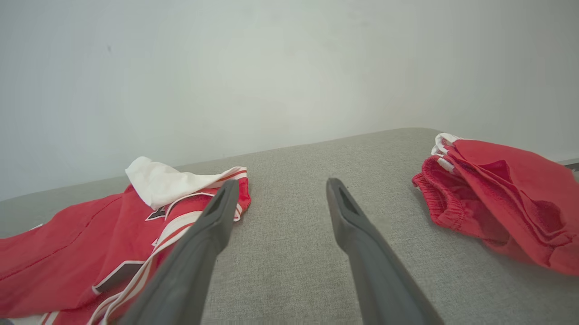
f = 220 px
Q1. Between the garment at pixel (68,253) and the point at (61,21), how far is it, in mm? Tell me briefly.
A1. The 3D distance between the point at (61,21) and the garment at pixel (68,253) comes to 547 millimeters.

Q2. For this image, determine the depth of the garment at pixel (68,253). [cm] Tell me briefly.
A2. Along the camera's viewing axis, the garment at pixel (68,253) is 22.7 centimeters out.

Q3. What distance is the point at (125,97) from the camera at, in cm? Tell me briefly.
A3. In this image, the depth of the point at (125,97) is roughly 52.9 centimeters.

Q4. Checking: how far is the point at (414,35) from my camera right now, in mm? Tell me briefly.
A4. The point at (414,35) is at a depth of 507 millimeters.

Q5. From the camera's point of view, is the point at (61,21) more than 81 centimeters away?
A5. Nope.

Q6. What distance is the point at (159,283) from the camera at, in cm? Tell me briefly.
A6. The z-distance from the camera to the point at (159,283) is 6.0 centimeters.

